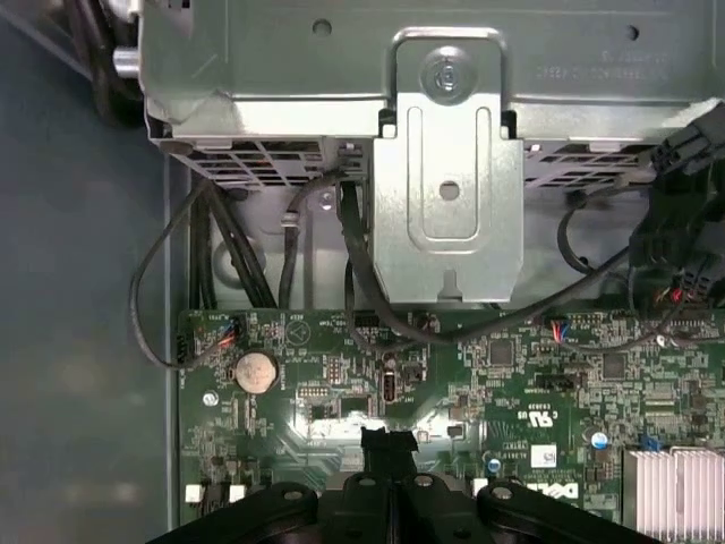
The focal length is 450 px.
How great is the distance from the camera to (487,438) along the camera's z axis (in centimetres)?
22.9

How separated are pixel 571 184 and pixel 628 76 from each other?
0.08 meters

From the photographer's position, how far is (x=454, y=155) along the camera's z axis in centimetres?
14.5

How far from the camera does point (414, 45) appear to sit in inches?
5.66

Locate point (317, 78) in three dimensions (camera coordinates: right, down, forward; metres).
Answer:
(-0.014, -0.064, 0.144)

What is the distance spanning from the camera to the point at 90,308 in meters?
0.16

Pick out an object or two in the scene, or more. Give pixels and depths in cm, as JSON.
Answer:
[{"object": "green board", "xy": [340, 385], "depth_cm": 22.8}]

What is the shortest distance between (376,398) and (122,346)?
120 mm

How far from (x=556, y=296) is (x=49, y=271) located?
0.21 m

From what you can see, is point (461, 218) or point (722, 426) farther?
point (722, 426)

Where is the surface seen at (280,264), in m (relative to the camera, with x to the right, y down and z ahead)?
(-0.044, -0.007, 0.243)

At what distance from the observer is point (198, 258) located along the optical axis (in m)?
0.24

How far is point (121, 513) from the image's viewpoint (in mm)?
178

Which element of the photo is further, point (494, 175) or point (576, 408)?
point (576, 408)

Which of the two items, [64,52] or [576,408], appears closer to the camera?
[64,52]

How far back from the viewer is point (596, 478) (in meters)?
0.23

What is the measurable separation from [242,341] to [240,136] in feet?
0.37

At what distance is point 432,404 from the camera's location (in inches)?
8.99
